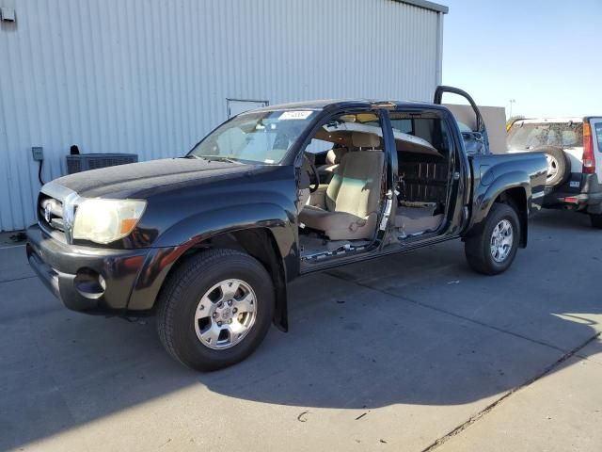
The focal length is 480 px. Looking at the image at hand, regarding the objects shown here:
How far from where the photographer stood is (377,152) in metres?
4.53

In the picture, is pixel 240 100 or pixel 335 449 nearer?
pixel 335 449

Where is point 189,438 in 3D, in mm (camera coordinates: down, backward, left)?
(1162, -2633, 611)

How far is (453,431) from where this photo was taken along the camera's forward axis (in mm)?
2676

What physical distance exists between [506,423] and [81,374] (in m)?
2.75

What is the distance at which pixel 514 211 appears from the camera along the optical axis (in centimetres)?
559

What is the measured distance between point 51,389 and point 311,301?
2.33 m

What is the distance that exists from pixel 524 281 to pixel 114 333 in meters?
4.26

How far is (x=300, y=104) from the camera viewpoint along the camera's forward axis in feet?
14.5

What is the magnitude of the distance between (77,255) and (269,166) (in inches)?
57.0

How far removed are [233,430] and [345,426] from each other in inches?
24.9

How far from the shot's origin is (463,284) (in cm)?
518

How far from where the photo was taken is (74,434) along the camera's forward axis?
2.65 m

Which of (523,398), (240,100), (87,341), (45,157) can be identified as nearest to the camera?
(523,398)

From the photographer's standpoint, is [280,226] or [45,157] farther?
[45,157]

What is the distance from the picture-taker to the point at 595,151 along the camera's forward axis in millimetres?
7750

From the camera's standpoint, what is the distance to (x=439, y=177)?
5262 mm

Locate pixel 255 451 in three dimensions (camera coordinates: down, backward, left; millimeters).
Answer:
(1183, -2523, 240)

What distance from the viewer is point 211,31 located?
9.55 meters

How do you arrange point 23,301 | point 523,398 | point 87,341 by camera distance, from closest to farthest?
point 523,398 → point 87,341 → point 23,301

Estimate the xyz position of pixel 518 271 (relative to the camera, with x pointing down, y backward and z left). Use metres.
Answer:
(0.54, -5.71, -2.59)

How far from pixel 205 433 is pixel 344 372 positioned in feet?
3.48
